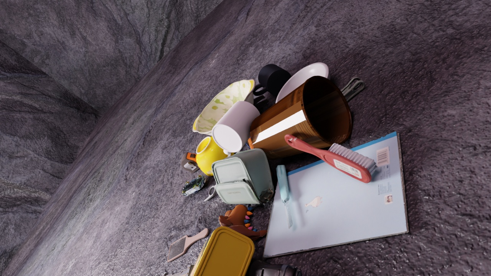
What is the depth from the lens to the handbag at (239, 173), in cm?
72.4
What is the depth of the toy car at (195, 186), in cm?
94.5
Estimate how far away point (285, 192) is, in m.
0.646
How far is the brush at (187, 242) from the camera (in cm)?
81.2
